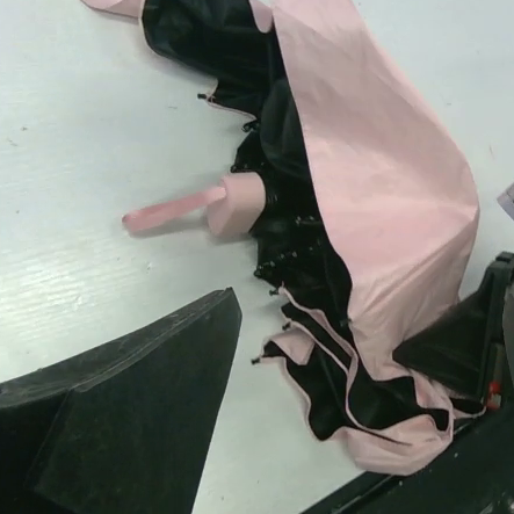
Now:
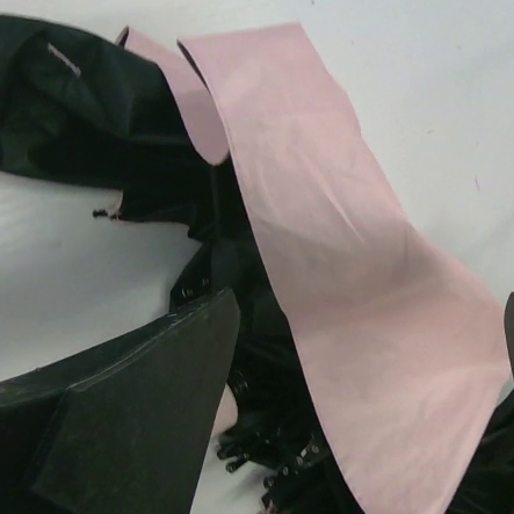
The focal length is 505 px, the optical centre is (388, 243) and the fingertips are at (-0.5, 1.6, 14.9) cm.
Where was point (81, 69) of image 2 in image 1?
out of view
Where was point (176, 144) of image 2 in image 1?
[249, 38]
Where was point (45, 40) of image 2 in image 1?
out of view
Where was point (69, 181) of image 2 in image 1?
[188, 63]
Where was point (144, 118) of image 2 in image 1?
[234, 19]
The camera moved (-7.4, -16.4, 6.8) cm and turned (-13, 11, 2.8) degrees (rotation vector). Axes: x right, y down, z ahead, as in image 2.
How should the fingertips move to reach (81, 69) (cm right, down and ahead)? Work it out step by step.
In image 1: out of view, so can't triangulate
Depth by eye ≈ 19.2 cm
Right of the camera ≈ -11.8 cm
Down from the camera ≈ -6.7 cm
Offset = (right, down, depth) - fingertips = (-11.8, -6.7, 19.2) - (-0.5, 1.6, 14.9) = (-11.3, -8.3, 4.3) cm
Between the fingers? no
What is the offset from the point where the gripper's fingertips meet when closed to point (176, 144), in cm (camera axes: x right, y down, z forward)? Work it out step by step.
In image 1: (249, 38)
Lens distortion: small
Without the rotation = (249, 38) rotated by (13, -11, -2.8) degrees = (93, -126)
Shift in y = -126 - 144 = -270 px
Pixels from centre = -126 - 243 = -369 px
Depth = (focal length * move down - pixels from centre * move ahead) / shift = (505 * (-16.4) - (-369) * 6.8) / (-270) = (-8282 - (-2509.2)) / (-270) = -5772.8 / (-270) = 21.4 cm
Right of the camera = (x - centre x) * depth / focal length = (176 - 388) * 21.4 / 505 = -9.0 cm
Down from the camera = (y - centre y) * depth / focal length = (144 - 243) * 21.4 / 505 = -4.2 cm
Offset = (right, down, depth) - fingertips = (-9.0, -4.2, 21.4) - (-0.5, 1.6, 14.9) = (-8.5, -5.8, 6.5) cm
Between the fingers? no
